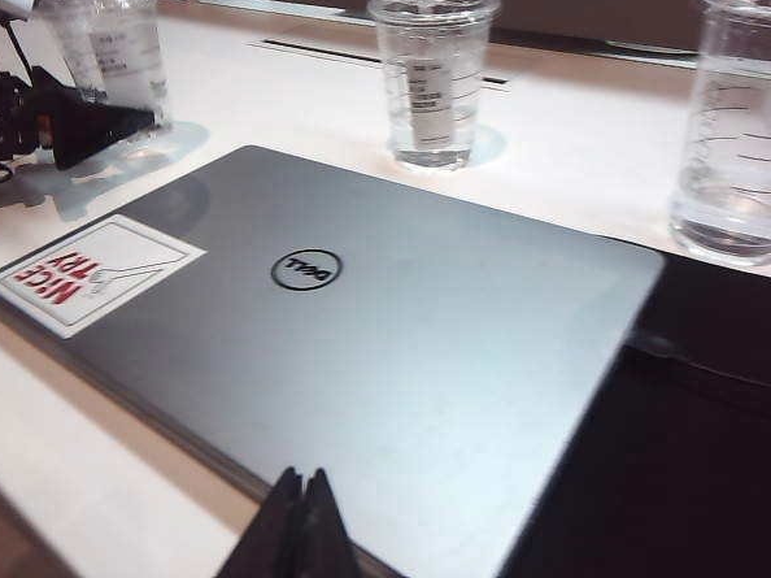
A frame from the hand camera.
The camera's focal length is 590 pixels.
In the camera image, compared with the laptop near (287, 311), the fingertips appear lower.
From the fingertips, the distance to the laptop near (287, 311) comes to 20.7 cm.
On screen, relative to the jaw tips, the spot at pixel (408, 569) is lower.
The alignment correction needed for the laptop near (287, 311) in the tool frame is 3.3 cm left and 9.6 cm down.
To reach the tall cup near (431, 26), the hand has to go right.
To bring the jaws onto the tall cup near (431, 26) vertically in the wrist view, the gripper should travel 1.0 cm up.
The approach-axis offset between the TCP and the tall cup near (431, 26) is 36.1 cm.
